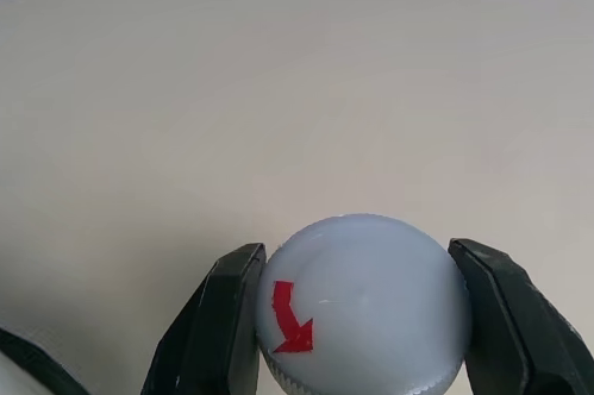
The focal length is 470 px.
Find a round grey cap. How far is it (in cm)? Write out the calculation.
Pixel: (361, 315)
Edge pixels: (256, 320), (469, 320)
Apparent size = 469 - 256 = 213 px
Actual size ≈ 4.9 cm
Distance = focal length · actual size / apparent size = 470 · 4.9 / 213 = 10.8 cm
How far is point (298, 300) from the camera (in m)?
0.11
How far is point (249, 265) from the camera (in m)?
0.11
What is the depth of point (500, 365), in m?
0.09
